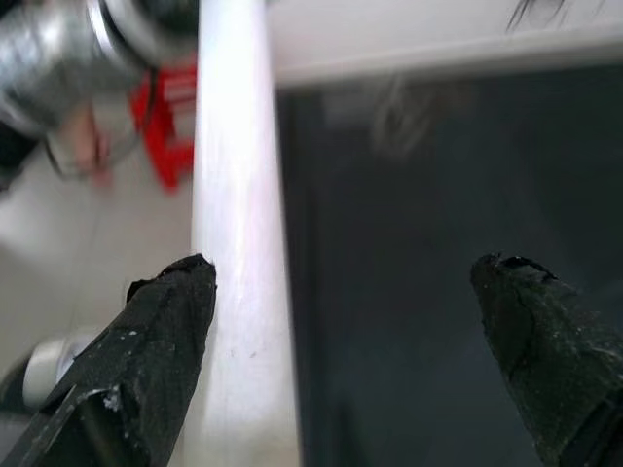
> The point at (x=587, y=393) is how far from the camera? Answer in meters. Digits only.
0.062
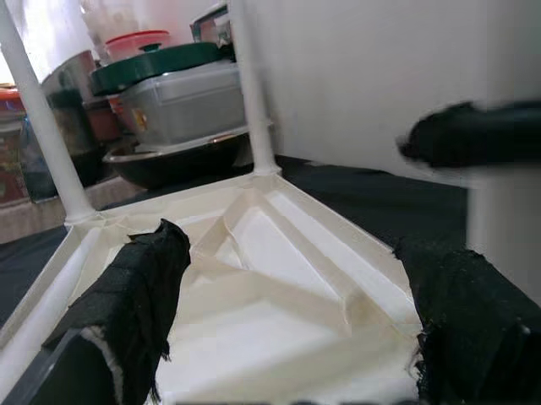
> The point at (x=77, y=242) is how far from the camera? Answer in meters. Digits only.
0.457
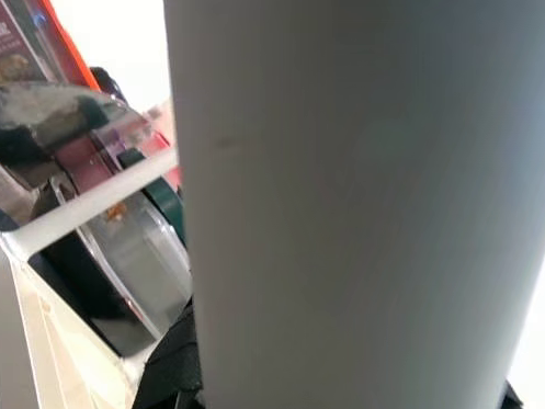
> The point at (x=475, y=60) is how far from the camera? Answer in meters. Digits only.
0.042
